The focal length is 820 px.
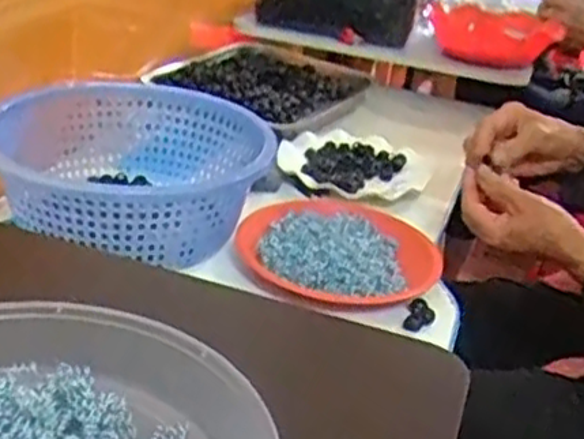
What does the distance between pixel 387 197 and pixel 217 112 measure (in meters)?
0.221

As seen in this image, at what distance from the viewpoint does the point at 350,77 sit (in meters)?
1.334

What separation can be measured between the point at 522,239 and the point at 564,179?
188mm

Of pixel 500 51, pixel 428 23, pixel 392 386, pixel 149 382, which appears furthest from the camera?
pixel 428 23

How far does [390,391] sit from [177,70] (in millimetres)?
801

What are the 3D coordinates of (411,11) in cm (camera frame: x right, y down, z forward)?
(21.8, -37.9, 150.9)

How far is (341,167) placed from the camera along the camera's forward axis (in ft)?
3.288

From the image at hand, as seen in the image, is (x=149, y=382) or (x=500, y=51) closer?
(x=149, y=382)

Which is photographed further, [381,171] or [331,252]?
[381,171]

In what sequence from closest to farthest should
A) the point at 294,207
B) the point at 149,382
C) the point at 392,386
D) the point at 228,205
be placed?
1. the point at 149,382
2. the point at 392,386
3. the point at 228,205
4. the point at 294,207

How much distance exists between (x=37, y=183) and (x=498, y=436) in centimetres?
48.2

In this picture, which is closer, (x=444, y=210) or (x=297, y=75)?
(x=444, y=210)

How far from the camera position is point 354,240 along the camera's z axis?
82.7 cm

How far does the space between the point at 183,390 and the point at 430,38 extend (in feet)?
3.923

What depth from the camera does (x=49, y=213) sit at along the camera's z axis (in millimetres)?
713

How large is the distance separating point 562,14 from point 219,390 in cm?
135.5

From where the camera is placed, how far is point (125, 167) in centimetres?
93.9

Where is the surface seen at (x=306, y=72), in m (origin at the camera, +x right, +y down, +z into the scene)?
(0.024, -0.237, 1.334)

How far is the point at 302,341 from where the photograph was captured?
1.762 feet

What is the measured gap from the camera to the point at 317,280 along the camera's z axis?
2.451ft

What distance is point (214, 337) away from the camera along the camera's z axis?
0.549 metres

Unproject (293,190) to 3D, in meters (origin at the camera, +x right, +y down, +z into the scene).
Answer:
(0.002, -0.035, 0.985)

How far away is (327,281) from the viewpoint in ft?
2.449
